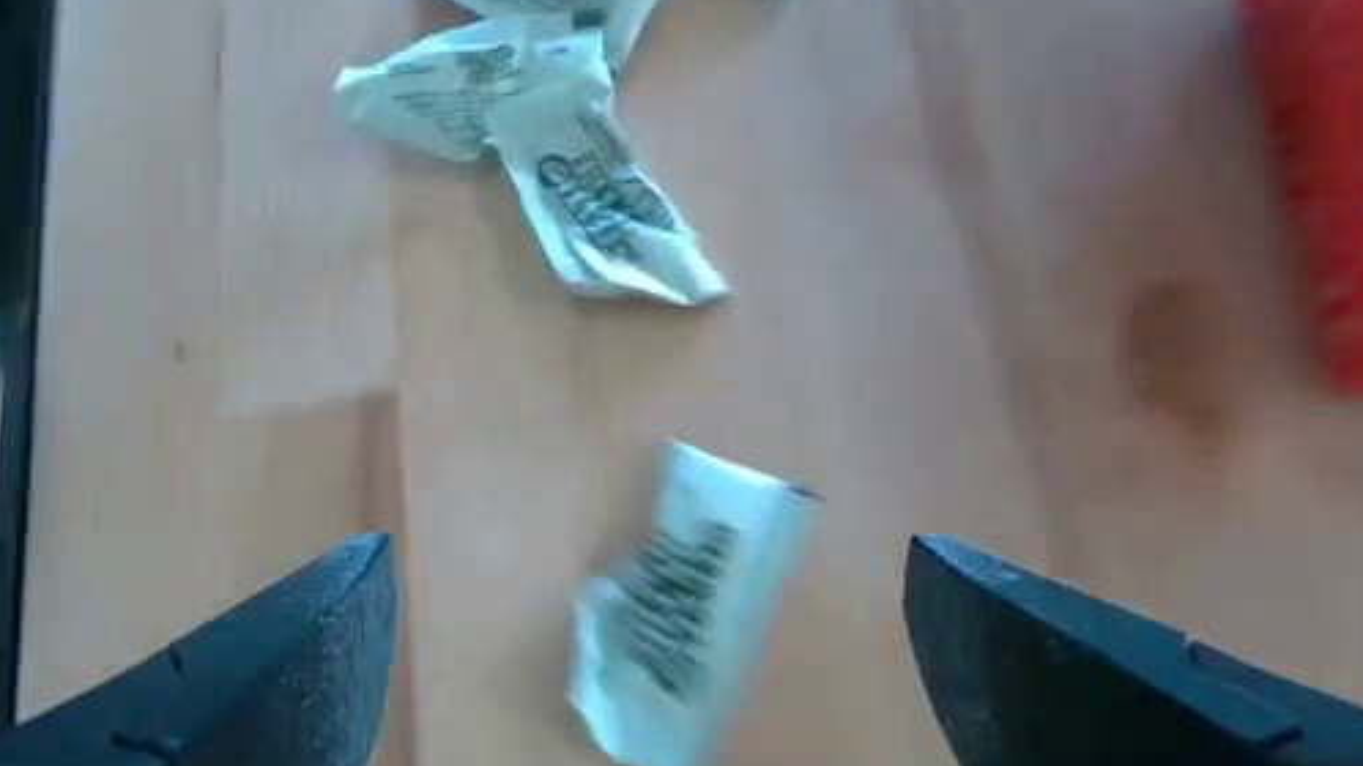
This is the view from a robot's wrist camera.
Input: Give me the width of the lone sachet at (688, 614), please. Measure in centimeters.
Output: Approximately 3.5 centimeters.
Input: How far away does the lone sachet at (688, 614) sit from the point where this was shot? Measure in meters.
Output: Close to 0.165 meters.
